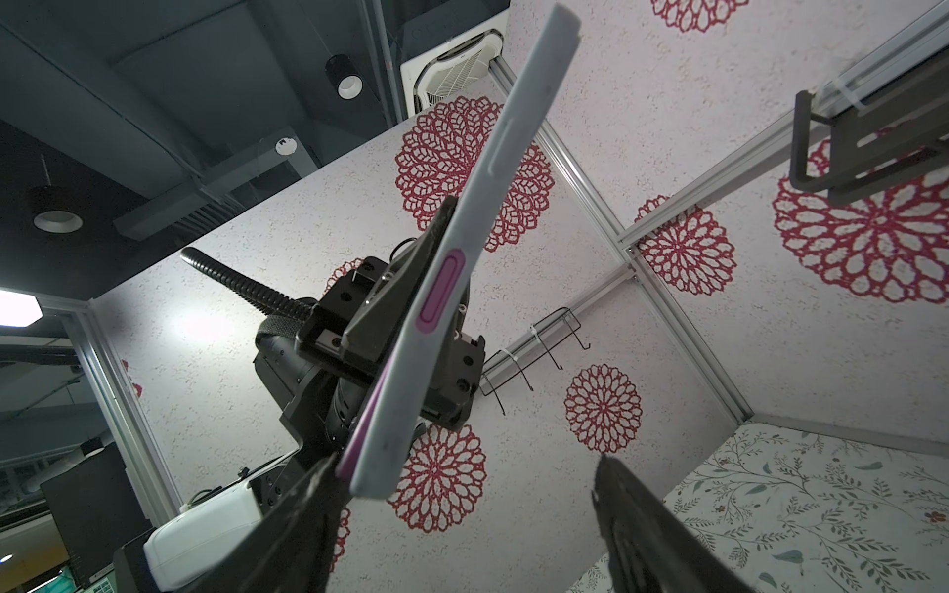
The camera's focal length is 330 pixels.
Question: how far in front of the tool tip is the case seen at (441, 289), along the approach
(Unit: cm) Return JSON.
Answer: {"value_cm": 1.4}

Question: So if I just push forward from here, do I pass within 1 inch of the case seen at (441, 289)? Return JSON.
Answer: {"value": false}

